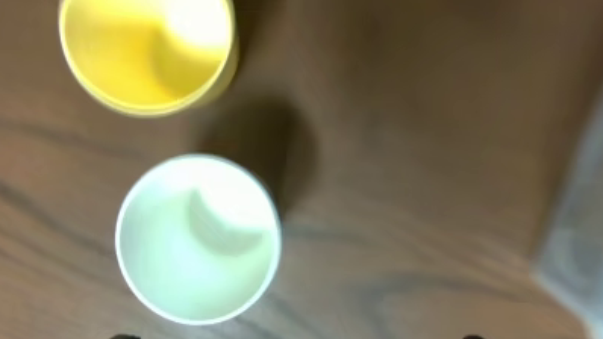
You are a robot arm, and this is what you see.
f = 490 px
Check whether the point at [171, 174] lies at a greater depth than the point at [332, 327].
no
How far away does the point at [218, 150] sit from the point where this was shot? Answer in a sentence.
Seen from the camera, the point at [218, 150] lies at a depth of 0.291 meters.
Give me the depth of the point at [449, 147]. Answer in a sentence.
Seen from the camera, the point at [449, 147] lies at a depth of 0.285 meters.
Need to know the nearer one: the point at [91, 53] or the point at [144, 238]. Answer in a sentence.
Between the point at [91, 53] and the point at [144, 238], the one that comes first in depth is the point at [91, 53].
